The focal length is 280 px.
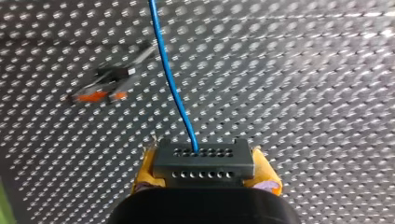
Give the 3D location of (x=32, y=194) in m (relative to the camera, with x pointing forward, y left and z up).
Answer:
(0.440, 0.260, -0.116)

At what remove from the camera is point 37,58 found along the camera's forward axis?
1.122 ft

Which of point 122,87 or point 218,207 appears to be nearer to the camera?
point 218,207

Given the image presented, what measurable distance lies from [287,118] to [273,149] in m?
0.05

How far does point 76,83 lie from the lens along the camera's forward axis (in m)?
0.36

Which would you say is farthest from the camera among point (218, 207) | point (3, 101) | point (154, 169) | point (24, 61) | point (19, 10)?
point (3, 101)

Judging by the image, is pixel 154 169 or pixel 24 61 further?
pixel 24 61

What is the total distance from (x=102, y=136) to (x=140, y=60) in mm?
153

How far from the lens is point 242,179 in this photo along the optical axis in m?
0.12

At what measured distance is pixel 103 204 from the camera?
0.44m

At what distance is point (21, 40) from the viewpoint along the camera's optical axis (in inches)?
13.16

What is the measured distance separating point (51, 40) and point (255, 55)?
23.9 cm

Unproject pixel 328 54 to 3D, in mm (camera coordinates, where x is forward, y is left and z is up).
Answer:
(314, -144, 73)

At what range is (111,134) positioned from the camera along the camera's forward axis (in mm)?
380

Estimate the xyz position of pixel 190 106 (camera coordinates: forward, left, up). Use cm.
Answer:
(35.4, 1.0, 1.6)

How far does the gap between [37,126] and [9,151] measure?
0.226 feet

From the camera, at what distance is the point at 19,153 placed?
406mm

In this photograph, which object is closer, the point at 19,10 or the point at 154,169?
the point at 154,169

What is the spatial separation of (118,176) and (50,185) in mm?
114

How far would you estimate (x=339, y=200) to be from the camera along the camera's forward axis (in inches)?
15.61

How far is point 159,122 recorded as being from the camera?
0.37 metres

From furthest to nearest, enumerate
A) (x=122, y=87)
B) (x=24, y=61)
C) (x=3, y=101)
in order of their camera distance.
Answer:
(x=3, y=101)
(x=24, y=61)
(x=122, y=87)

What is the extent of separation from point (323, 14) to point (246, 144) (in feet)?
0.78
